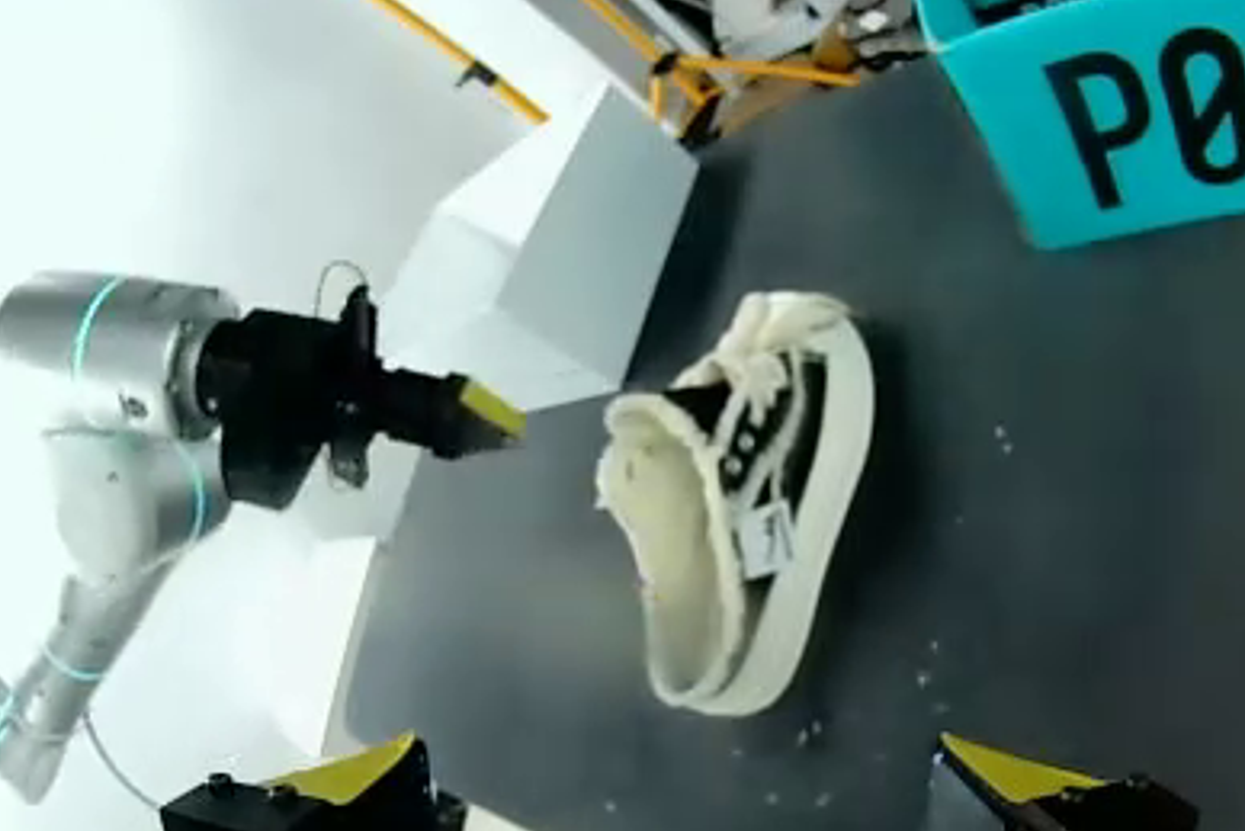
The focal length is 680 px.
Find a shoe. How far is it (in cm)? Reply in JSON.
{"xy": [726, 476], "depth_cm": 33.0}
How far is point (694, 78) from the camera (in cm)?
204.2
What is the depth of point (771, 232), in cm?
53.2
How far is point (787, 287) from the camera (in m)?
0.49
